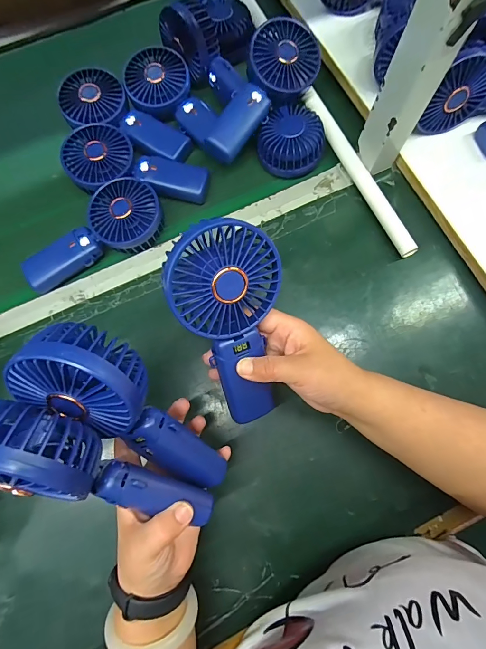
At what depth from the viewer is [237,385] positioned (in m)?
0.30

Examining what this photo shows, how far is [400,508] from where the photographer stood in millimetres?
372

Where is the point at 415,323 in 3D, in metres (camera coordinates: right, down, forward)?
(0.208, -0.001, 0.414)

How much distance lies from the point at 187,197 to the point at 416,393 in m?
0.34

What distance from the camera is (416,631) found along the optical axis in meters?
0.20

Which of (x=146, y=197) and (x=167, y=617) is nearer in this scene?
(x=167, y=617)

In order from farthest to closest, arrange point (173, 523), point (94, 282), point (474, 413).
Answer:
point (94, 282) → point (474, 413) → point (173, 523)

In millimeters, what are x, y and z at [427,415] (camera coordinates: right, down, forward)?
(157, 77, 293)

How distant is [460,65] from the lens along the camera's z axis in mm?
373

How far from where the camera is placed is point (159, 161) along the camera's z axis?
44.9 cm

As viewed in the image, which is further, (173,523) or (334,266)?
(334,266)

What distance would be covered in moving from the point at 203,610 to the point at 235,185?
0.49 m

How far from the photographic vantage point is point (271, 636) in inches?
11.59

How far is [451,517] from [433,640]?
21.8 cm

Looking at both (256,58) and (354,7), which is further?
(354,7)

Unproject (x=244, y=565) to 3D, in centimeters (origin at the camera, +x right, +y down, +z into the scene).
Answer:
(0.1, 25.1, 35.9)

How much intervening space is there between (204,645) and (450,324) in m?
0.44

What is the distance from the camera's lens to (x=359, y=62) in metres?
0.47

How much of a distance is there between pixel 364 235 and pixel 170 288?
30.0 centimetres

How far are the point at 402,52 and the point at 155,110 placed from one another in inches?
11.86

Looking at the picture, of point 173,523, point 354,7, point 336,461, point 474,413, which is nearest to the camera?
point 173,523

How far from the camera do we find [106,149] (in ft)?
1.42

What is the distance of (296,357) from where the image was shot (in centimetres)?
28.0
